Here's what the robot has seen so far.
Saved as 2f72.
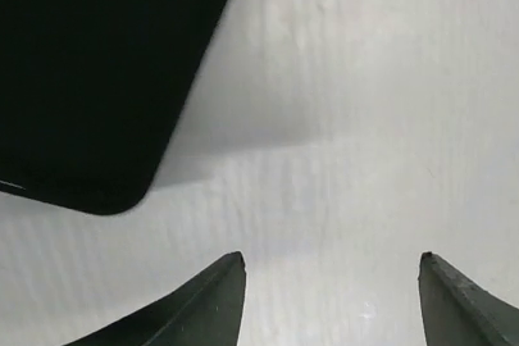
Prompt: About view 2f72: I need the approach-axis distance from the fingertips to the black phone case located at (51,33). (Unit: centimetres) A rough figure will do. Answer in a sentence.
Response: I'd say 4 cm.

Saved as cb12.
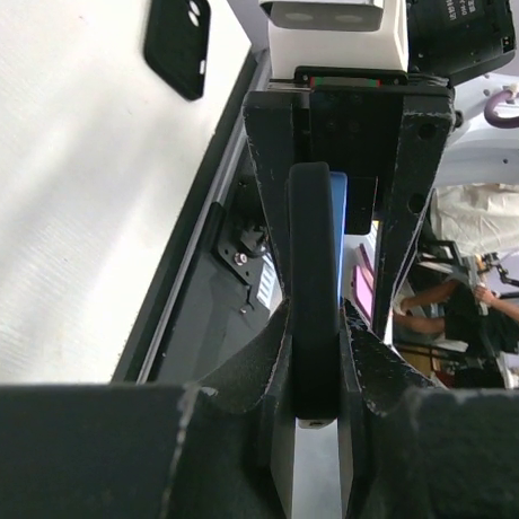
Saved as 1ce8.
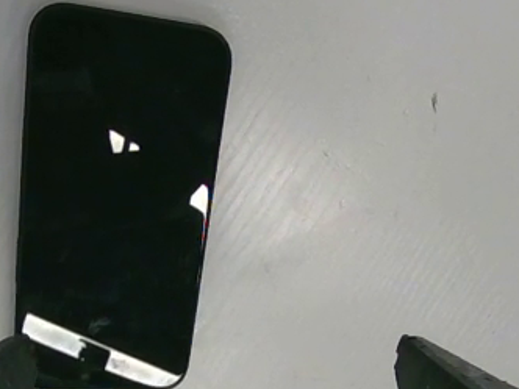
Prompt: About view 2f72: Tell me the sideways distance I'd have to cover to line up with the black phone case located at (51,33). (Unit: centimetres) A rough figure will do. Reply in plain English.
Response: For the black phone case located at (51,33): 8 cm to the left.

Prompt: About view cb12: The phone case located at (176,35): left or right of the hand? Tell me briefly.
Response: From what I can see, left.

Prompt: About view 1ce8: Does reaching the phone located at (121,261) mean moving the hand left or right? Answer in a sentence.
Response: For the phone located at (121,261), it's left.

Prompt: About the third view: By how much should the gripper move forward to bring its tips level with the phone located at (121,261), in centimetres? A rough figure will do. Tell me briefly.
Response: Something like 7 cm.

